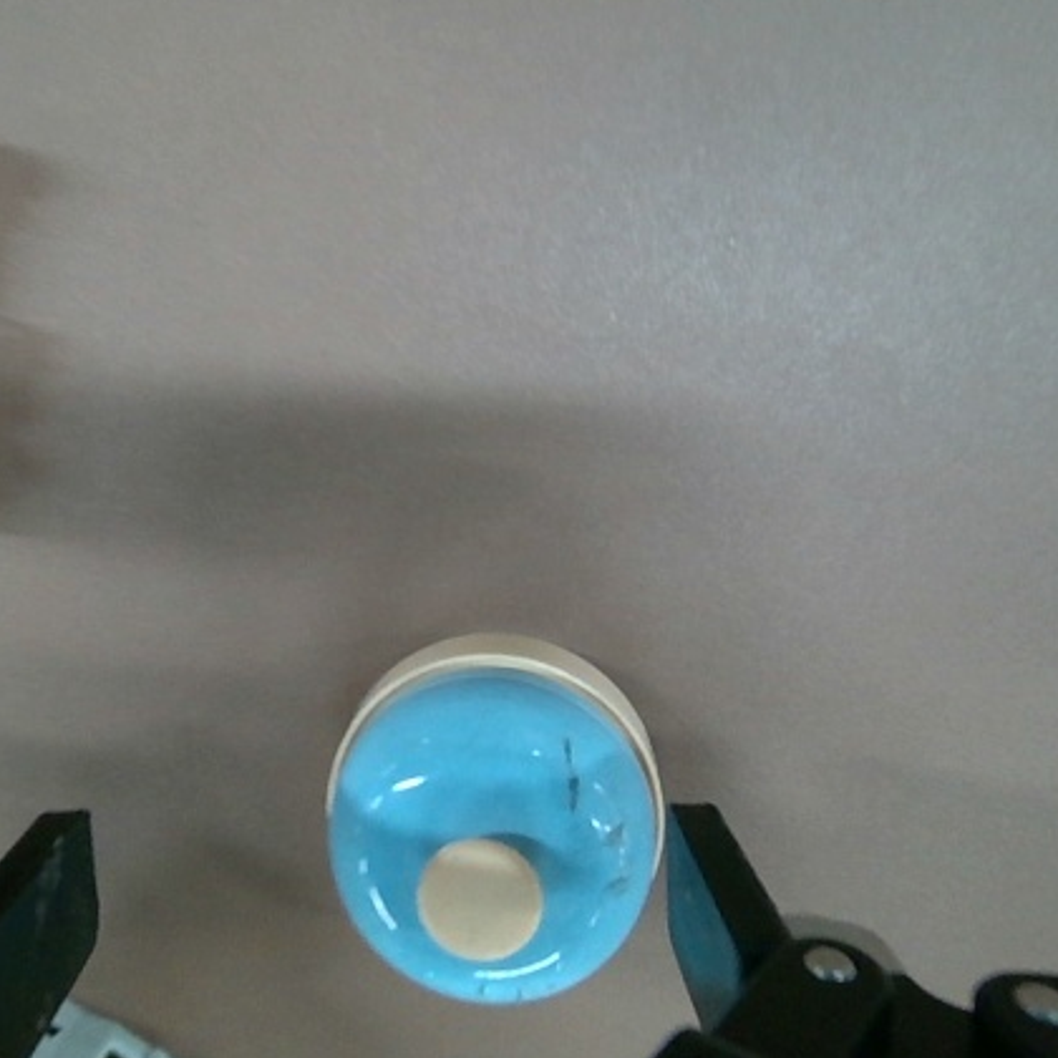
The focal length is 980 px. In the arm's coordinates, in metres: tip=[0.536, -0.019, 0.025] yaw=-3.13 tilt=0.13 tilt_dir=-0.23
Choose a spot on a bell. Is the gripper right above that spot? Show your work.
Bell: at (494, 852)
Spot straight below the gripper: (379, 824)
Offset right in the image ≈ 0.020 m
Offset up in the image ≈ -0.001 m
Image right, in the arm's axes = (cos(yaw), sin(yaw)) = (cos(-3.13), sin(-3.13)) = (-1.000, -0.012)
Image up, in the arm's axes = (-sin(yaw), cos(yaw)) = (0.012, -1.000)
Move = offset right × image right + offset up × image up = 0.020 × (-1.000, -0.012) + (-0.001) × (0.012, -1.000) = (-0.020, 0.001) m
New position = tip + move = (0.536, -0.019) + (-0.020, 0.001) = (0.516, -0.018) m
Length of the move = √((-0.020)² + 0.001²) = 0.02002 m
Lined up (within 0.02 m)? 0.02002 ≥ 0.02, so no
